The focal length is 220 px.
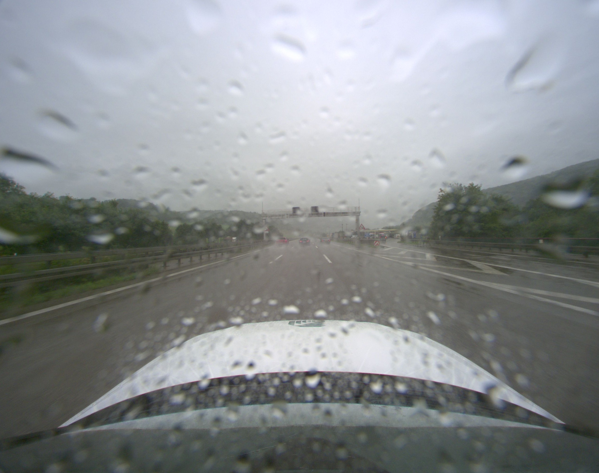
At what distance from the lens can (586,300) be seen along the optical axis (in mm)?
5038

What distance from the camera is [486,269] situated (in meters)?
9.76

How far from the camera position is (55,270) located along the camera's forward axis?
21.4ft

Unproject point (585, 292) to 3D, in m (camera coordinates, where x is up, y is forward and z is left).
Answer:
(-1.45, 5.71, -7.18)

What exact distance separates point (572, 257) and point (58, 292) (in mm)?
24083

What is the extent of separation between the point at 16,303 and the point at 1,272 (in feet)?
3.47

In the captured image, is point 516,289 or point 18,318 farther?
point 516,289

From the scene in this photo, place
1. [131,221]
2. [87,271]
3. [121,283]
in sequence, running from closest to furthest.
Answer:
[87,271], [121,283], [131,221]

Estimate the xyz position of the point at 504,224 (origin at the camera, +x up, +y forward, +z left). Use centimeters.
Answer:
(142, 3002, -2690)

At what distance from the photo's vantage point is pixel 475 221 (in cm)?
3181

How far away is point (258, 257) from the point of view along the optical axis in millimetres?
40755

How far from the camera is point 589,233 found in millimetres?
45494

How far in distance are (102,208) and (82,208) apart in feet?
13.8

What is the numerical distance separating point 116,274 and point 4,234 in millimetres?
34886

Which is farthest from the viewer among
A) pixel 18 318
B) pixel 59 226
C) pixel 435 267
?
pixel 59 226

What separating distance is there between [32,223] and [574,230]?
324 ft

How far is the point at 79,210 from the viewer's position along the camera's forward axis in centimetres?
3892

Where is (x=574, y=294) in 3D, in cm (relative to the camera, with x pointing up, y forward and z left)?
(-145, 558, -675)

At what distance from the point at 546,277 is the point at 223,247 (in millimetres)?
19824

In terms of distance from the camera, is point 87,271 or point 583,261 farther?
point 583,261

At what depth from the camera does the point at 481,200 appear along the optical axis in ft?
102

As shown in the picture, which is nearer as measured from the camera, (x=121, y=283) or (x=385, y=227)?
(x=121, y=283)

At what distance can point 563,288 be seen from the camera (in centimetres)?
623
